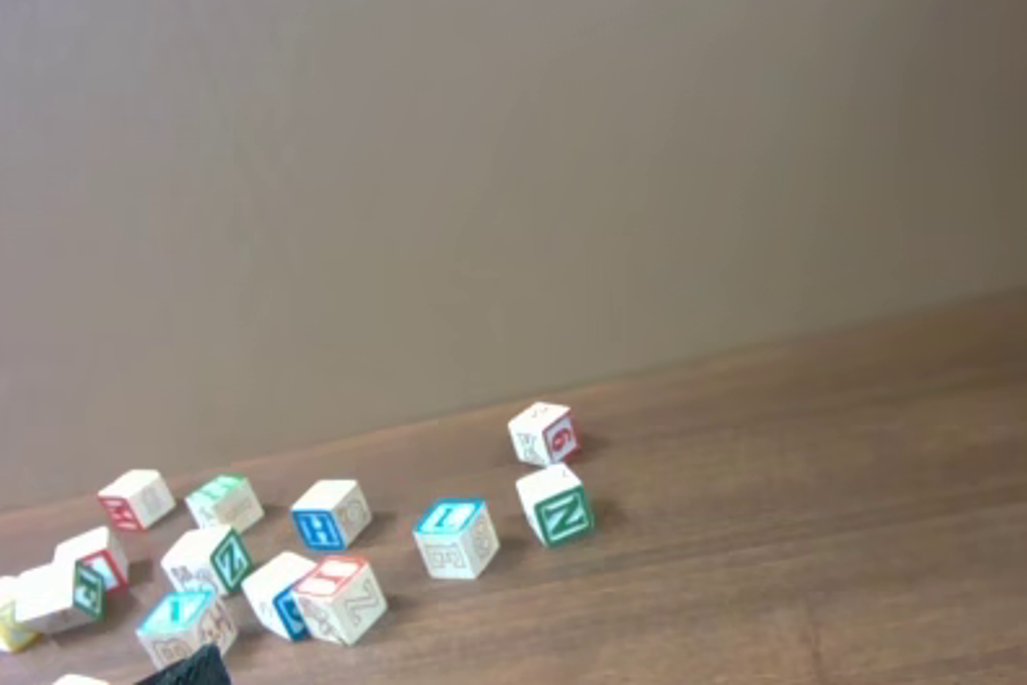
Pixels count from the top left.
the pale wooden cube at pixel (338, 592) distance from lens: 16.1 inches.
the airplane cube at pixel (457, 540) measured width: 1.6 inches.
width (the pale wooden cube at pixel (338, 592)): 1.5 inches.
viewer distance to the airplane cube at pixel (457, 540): 17.1 inches.
